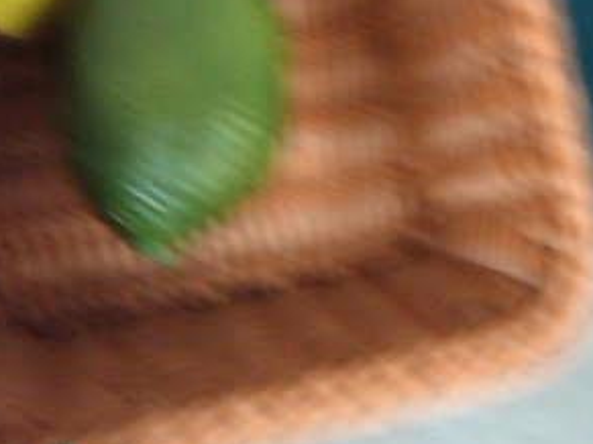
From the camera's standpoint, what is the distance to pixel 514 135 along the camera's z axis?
25.6 cm

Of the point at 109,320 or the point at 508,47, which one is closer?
the point at 508,47

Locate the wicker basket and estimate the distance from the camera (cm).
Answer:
[555,286], 24.8 cm

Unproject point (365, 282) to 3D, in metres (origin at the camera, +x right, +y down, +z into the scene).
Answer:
(0.022, 0.019, 0.289)

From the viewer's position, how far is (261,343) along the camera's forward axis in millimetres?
258

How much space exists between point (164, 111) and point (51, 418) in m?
0.079

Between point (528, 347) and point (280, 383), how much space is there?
68 millimetres

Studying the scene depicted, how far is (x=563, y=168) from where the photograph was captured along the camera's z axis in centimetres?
24.9

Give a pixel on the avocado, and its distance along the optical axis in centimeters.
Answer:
(176,88), 23.8 centimeters

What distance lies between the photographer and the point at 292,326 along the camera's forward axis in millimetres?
266

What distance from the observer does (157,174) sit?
0.238 metres

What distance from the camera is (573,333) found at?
0.247 m

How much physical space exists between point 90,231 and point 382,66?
0.101 metres

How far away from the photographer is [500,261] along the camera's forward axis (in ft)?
0.860

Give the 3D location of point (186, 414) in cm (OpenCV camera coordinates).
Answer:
(-2.6, 4.6, 22.4)

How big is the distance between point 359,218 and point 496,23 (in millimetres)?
76

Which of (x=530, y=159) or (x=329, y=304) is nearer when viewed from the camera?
(x=530, y=159)

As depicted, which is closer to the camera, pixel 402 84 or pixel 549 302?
pixel 549 302

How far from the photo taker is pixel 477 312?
0.256 meters
